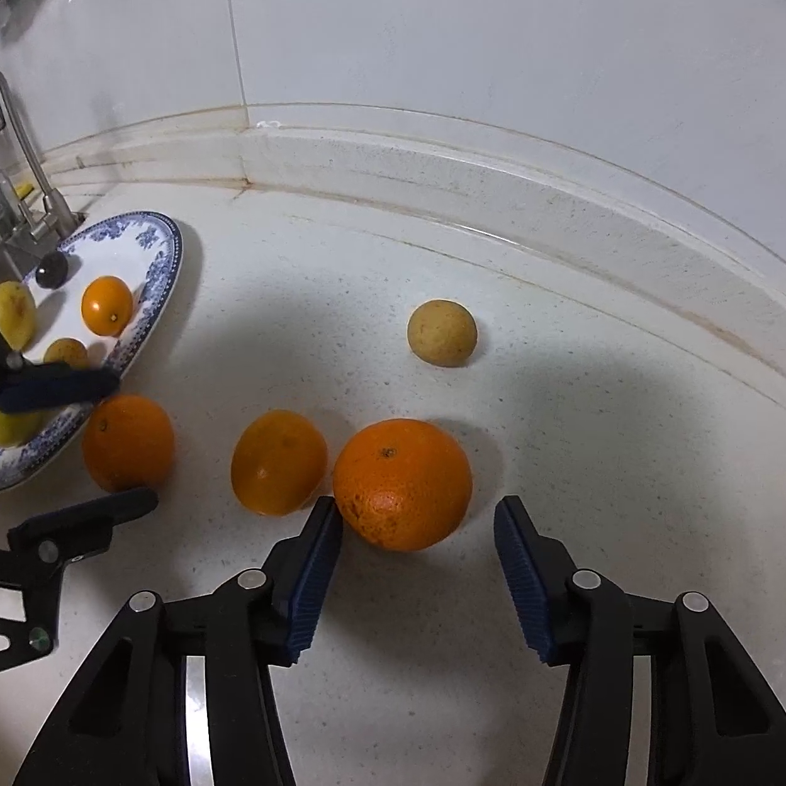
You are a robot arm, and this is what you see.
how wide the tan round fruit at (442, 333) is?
~2.7 cm
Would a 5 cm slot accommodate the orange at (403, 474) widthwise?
yes
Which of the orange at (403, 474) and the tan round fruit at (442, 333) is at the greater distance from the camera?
the tan round fruit
